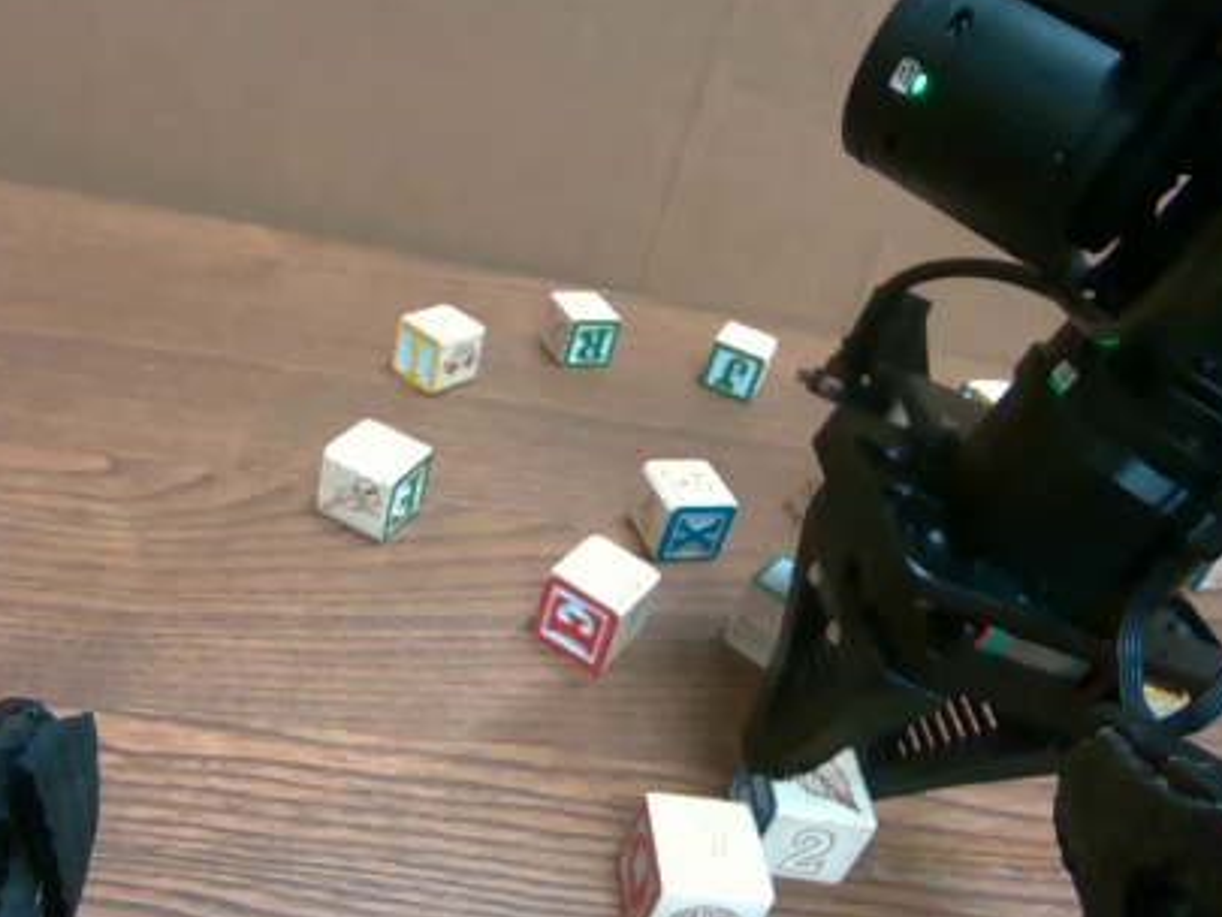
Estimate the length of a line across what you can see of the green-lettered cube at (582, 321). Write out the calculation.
Real span: about 4.0 cm
Edge pixels: (582, 291), (582, 366)
Span in pixels = 366 - 291 = 75 px
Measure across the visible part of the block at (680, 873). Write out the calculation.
Real span: about 4.0 cm
Edge pixels: (620, 873), (767, 873)
Span in pixels = 767 - 620 = 147 px
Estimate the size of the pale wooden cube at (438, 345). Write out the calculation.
Real span: about 4.2 cm
Edge pixels: (433, 391), (443, 304)
Span in pixels = sqrt((443 - 433)^2 + (391 - 304)^2) = 88 px
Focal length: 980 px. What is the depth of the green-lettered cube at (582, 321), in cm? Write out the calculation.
Distance from the camera = focal length * real span / span in pixels = 980 * 4.0 / 75 = 52.3 cm
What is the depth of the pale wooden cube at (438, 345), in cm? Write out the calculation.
Distance from the camera = focal length * real span / span in pixels = 980 * 4.2 / 88 = 46.8 cm
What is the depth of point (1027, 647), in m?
0.219
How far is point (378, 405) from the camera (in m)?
0.453
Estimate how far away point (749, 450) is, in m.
0.497
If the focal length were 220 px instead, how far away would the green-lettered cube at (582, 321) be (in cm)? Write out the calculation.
Distance from the camera = focal length * real span / span in pixels = 220 * 4.0 / 75 = 11.7 cm
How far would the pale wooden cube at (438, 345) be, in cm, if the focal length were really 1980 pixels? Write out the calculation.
Distance from the camera = focal length * real span / span in pixels = 1980 * 4.2 / 88 = 94.5 cm
